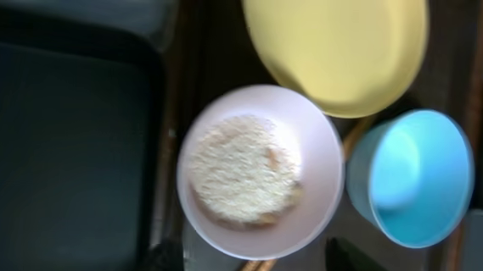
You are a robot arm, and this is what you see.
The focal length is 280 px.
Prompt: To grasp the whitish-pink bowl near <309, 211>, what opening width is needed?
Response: 11.9 centimeters

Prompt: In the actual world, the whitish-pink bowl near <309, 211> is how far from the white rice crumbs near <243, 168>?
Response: 6.2 centimeters

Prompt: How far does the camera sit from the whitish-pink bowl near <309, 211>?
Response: 21.6 centimeters

